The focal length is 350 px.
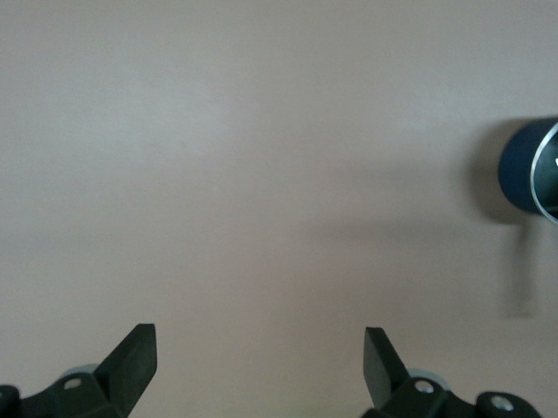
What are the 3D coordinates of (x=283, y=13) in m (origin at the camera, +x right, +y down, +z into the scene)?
(0.007, -0.300, 0.541)

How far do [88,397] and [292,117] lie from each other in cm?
51.1

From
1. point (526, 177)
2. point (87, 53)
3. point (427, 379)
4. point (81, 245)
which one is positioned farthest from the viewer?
point (81, 245)

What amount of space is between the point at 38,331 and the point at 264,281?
40.7 centimetres

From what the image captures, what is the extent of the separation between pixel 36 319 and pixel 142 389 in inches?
24.25

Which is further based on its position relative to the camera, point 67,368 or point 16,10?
point 67,368

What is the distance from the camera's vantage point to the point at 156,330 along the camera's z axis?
61.7 centimetres

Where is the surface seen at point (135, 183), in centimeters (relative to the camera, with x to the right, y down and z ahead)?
(-23.4, -4.2, 57.9)

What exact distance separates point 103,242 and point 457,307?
2.038 feet

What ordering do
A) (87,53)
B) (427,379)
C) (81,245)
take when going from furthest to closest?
(81,245), (87,53), (427,379)

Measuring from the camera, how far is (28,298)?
607 mm

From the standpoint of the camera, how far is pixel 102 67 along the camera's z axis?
1.808 ft

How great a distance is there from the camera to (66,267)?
59.9 centimetres

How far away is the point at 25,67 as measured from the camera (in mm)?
550

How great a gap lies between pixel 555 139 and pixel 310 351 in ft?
1.746

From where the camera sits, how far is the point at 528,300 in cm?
61.3

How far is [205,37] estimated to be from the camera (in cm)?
54.6

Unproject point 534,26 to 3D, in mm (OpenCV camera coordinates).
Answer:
(400, -285, 546)

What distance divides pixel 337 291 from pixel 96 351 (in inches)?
17.32

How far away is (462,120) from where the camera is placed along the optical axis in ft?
1.860

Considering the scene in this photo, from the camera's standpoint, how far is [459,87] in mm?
559

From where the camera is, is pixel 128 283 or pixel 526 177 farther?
pixel 128 283

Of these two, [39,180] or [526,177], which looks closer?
[526,177]
